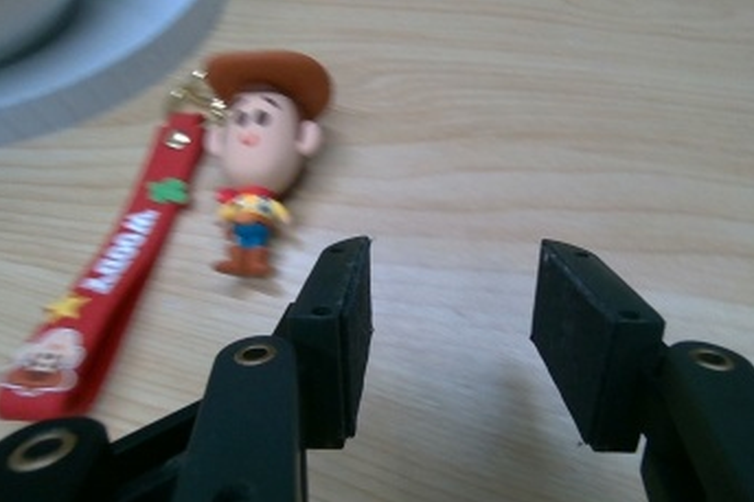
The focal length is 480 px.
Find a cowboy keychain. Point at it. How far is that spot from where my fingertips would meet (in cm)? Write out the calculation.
Where the fingertips would meet: pixel (453, 288), depth ≈ 11.2 cm
Cowboy keychain: pixel (270, 84), depth ≈ 14.7 cm
Forward = object depth - fingertip depth = 14.7 - 11.2 = 3.5 cm
Right of the fingertips ≈ -5.4 cm
Down from the fingertips ≈ -6.1 cm
Distance = √(forward² + right² + down²) = √(3.5² + (-5.4)² + (-6.1)²) = 8.9 cm
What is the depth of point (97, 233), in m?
0.15
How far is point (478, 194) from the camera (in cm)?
15.4
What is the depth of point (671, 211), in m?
0.15
